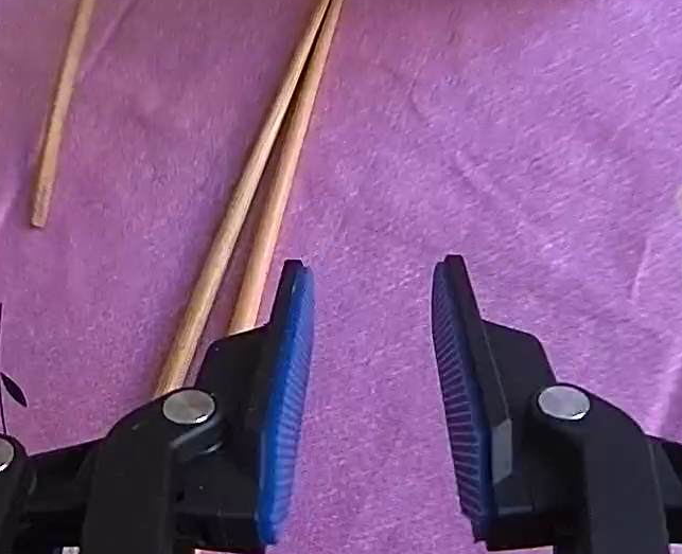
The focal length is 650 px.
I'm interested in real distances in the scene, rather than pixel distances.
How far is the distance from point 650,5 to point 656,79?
0.101 feet

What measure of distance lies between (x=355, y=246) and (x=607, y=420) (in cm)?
13.8

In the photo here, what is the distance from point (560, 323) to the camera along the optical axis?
185mm

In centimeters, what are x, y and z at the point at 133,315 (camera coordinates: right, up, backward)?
(-7.7, -1.6, -23.6)

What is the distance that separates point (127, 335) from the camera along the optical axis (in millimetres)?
235

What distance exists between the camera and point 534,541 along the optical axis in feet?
0.25

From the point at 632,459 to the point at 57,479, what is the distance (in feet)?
0.23

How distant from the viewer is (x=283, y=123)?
23.4 cm

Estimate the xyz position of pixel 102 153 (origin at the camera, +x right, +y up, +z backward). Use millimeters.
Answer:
(-102, 49, -262)

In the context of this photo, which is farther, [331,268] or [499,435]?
[331,268]

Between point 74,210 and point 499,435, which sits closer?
point 499,435

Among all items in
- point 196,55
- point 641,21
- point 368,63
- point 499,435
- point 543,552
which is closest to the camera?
point 499,435

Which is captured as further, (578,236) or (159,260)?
(159,260)

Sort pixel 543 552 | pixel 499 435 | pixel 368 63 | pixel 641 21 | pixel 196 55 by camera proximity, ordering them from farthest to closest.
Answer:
pixel 196 55 → pixel 368 63 → pixel 641 21 → pixel 543 552 → pixel 499 435

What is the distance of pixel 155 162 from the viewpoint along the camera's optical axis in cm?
25.0

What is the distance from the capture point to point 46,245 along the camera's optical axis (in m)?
0.26

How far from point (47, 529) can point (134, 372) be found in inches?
6.45

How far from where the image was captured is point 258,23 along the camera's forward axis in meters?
0.25

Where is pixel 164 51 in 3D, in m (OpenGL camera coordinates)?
(-0.078, 0.096, -0.265)

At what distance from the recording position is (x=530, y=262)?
0.632 feet

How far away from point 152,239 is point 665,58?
0.20 meters

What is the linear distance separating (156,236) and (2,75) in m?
0.15

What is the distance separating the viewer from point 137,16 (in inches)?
10.92
